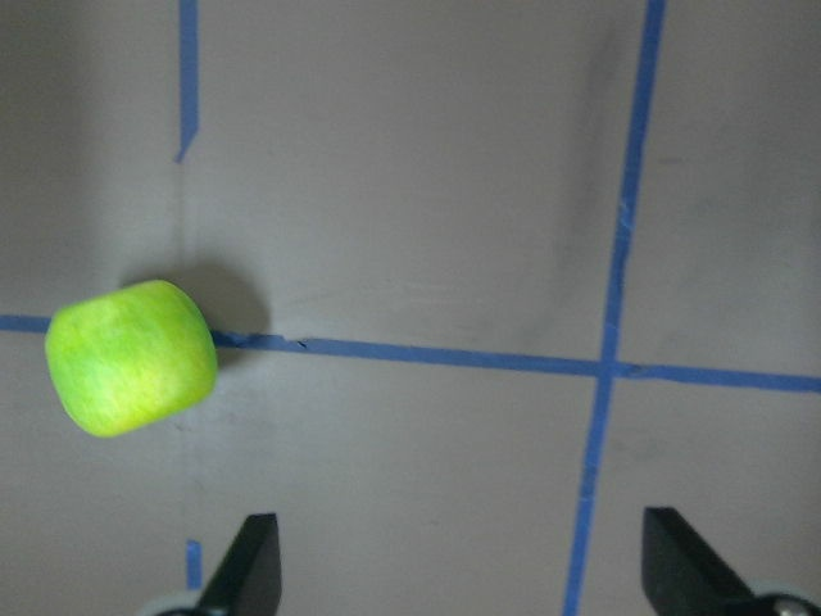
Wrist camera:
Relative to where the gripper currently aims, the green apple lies 15.0 cm left and 2.1 cm up.
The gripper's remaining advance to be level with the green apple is 13.4 cm.
